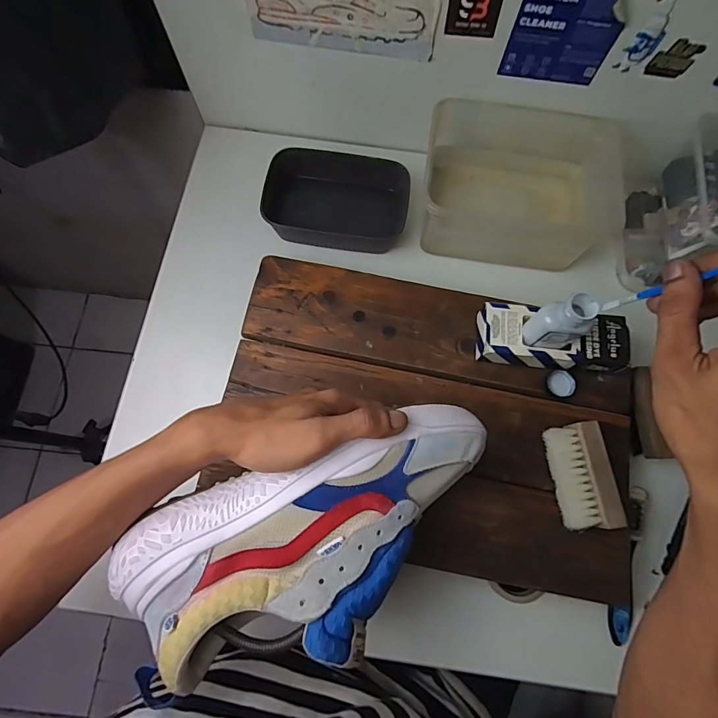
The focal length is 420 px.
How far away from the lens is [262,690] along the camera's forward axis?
33.9 centimetres

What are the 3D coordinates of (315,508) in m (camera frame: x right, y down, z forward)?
(-0.030, 0.106, 0.297)

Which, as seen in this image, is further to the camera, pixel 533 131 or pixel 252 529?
pixel 533 131

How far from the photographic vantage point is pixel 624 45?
1.343 ft

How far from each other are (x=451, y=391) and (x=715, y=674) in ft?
0.871

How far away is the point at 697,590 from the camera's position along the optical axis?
0.245m

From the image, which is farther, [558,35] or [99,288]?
[99,288]

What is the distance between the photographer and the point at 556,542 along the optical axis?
39.9 cm

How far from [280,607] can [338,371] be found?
22.6 centimetres

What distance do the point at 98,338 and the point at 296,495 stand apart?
1.384 m

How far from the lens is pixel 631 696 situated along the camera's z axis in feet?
0.946

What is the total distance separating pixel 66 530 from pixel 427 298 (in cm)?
37.3

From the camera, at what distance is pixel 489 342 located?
0.415 metres

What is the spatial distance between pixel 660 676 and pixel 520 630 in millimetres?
186

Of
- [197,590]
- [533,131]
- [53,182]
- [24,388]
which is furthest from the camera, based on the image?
[24,388]

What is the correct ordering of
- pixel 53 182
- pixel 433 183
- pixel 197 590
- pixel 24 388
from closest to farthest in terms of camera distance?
pixel 197 590
pixel 433 183
pixel 53 182
pixel 24 388

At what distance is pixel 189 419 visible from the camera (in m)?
0.292

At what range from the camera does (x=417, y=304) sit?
1.524 feet

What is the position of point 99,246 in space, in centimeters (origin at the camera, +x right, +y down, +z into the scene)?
(-73.0, -31.8, 118.9)

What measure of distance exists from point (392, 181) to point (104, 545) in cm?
46.6

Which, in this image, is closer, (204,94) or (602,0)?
(602,0)

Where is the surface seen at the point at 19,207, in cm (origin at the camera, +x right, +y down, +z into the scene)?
(-79.6, -35.6, 98.9)

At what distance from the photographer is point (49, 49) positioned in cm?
40.9
